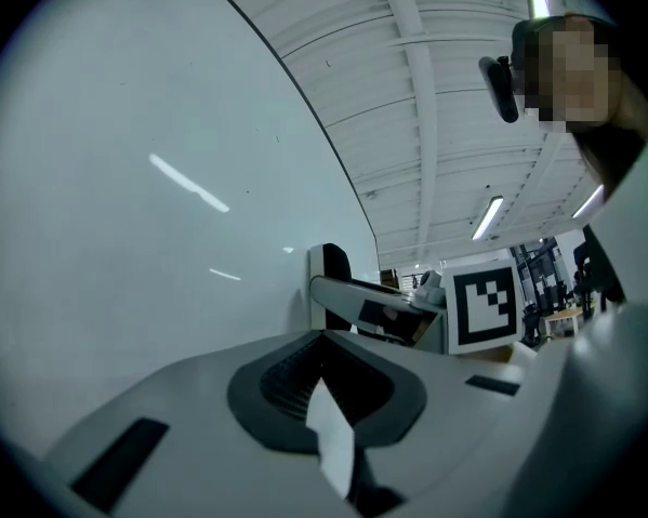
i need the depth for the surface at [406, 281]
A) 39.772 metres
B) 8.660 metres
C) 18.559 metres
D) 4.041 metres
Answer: D
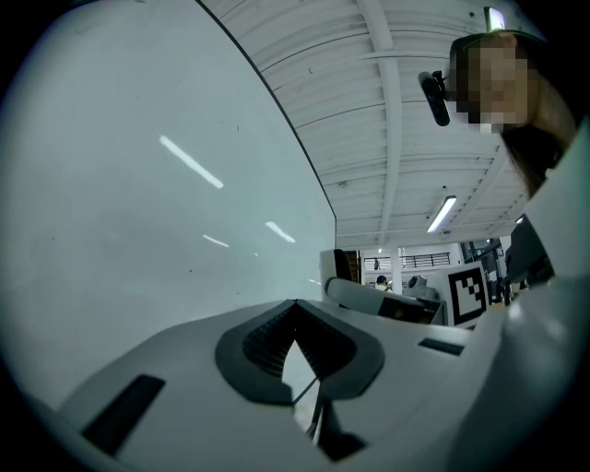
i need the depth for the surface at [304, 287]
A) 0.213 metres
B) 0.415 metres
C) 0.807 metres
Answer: B
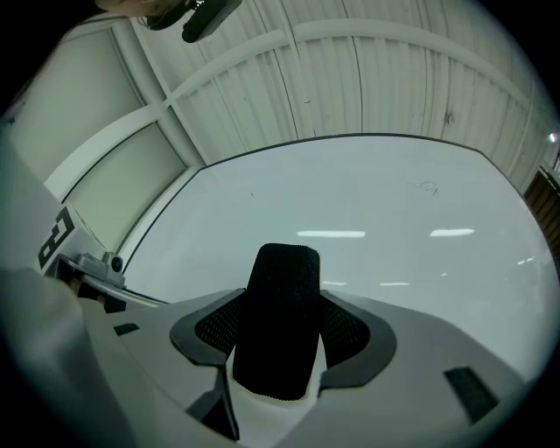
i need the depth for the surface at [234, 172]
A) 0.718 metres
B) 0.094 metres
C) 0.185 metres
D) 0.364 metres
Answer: D
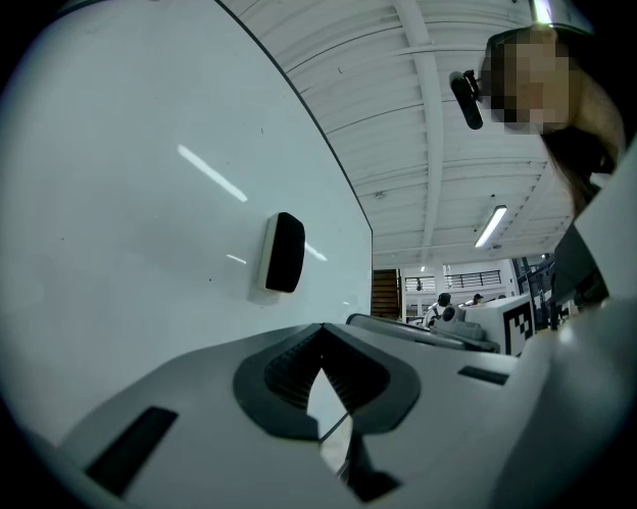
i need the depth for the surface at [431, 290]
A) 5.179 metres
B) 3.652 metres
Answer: B
